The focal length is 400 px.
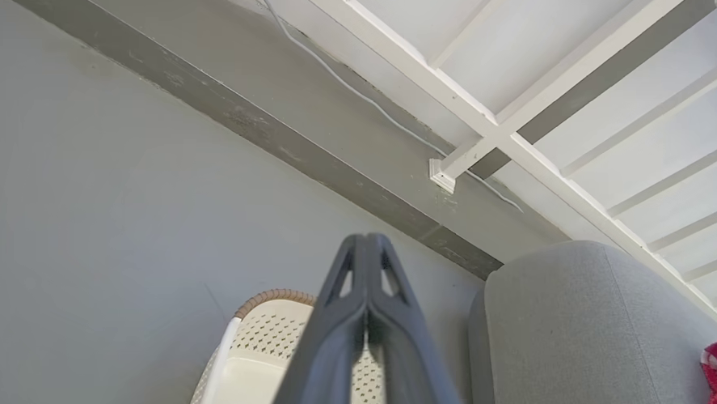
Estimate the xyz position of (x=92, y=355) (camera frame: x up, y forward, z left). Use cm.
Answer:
(-16.5, 40.7, 28.7)

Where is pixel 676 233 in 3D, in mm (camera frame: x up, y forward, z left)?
(-79, 988, -803)

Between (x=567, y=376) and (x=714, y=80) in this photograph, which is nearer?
(x=567, y=376)

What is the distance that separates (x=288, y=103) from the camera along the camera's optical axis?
0.725m

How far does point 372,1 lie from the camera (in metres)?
0.887

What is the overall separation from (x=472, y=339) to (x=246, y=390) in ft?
1.362

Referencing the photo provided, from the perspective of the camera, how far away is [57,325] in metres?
0.401

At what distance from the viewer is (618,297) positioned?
541 millimetres

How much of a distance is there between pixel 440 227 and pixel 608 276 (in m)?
0.320

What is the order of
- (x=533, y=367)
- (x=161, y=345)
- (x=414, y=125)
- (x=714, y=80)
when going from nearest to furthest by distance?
(x=161, y=345), (x=533, y=367), (x=714, y=80), (x=414, y=125)

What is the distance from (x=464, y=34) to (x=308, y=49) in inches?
12.85

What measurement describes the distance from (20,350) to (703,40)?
4.185ft

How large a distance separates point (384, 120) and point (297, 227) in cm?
36.0

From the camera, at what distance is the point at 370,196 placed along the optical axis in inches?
30.53

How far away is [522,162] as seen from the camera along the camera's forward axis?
84.8cm

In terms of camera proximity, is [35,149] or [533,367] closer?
[35,149]

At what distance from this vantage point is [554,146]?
1081mm

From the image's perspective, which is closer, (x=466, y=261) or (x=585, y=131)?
(x=466, y=261)

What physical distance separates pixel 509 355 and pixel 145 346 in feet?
1.660

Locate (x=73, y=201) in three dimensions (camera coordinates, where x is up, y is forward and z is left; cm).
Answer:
(0.1, 47.8, 35.3)

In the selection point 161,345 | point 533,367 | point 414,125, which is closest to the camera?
point 161,345

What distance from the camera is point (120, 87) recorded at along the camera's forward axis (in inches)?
23.94

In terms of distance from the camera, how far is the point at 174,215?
551 mm
